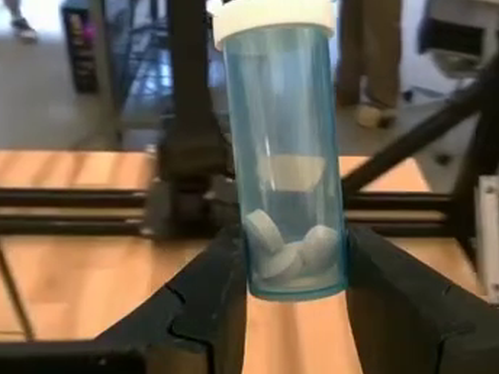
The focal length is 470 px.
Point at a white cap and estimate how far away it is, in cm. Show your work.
Pixel: (277, 7)
Opposite edges: (213, 23), (333, 9)
Size in the image = √((333 - 213)² + (23 - 9)²) = 121 px
Actual size ≈ 2.5 cm
Distance from the camera = focal length · actual size / size in the image = 470 · 2.5 / 121 = 9.7 cm
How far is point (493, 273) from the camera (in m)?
0.560
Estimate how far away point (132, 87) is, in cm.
242.3
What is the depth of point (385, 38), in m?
2.097
